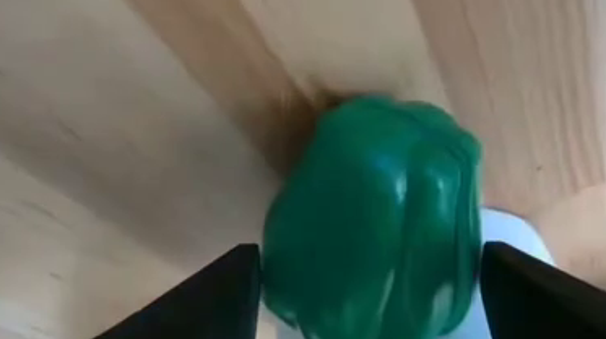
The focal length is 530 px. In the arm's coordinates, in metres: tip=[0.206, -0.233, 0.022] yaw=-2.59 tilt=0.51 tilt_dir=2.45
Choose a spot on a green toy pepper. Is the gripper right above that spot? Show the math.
Green toy pepper: pixel (372, 245)
Where the gripper would land: (377, 265)
Offset right in the picture: about -0.003 m
Offset up in the picture: about 0.012 m
Picture right, in the arm's axes = (cos(yaw), sin(yaw)) = (cos(-2.59), sin(-2.59)) = (-0.852, -0.524)
Picture up, in the arm's axes = (-sin(yaw), cos(yaw)) = (0.524, -0.852)
Move = offset right * picture right + offset up * picture up = -0.003 * (-0.852, -0.524) + 0.012 * (0.524, -0.852) = (0.009, -0.009) m
Goal = tip + move = (0.206, -0.233) + (0.009, -0.009) = (0.215, -0.242) m
Distance to move = sqrt(0.009^2 + (-0.009)^2) = 0.013 m
Lined up (within 0.02 m)? 0.013 < 0.02, so yes
